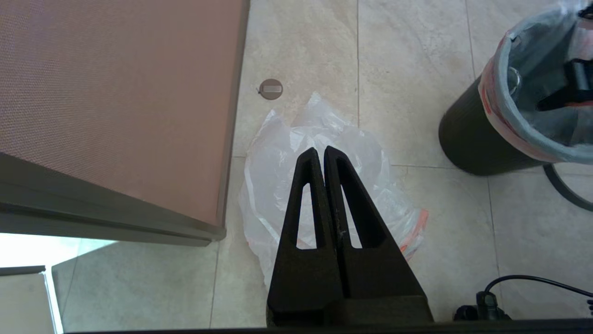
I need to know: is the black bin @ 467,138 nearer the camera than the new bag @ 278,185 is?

No.

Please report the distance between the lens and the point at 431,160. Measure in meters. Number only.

0.745

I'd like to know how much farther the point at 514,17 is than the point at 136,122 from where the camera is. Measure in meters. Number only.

0.628

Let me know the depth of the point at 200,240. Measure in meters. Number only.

0.538

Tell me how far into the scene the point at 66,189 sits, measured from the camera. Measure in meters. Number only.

0.193

